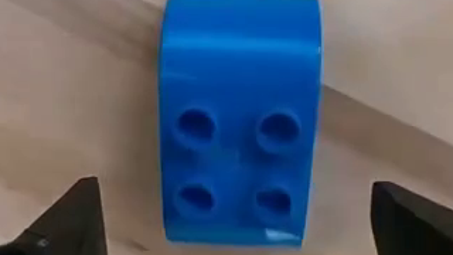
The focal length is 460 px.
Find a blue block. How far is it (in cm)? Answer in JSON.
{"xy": [241, 36], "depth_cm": 9.1}
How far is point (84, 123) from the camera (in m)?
0.117
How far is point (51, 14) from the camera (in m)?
0.107
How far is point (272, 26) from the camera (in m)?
0.093
